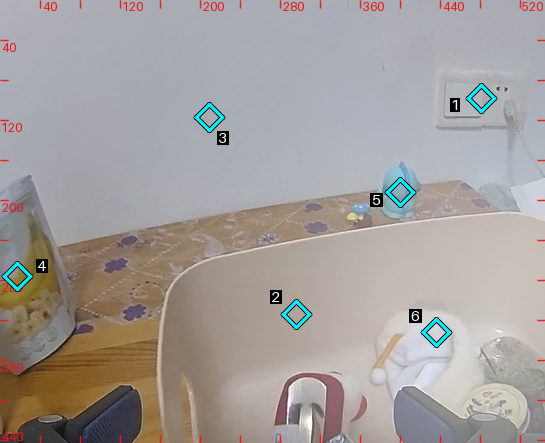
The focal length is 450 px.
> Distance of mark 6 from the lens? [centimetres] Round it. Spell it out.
thirty-one centimetres
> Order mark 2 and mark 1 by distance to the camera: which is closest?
mark 2
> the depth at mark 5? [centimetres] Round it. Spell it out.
fifty-five centimetres
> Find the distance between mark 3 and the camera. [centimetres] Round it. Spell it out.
fifty-five centimetres
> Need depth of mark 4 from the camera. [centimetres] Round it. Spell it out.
thirty-six centimetres
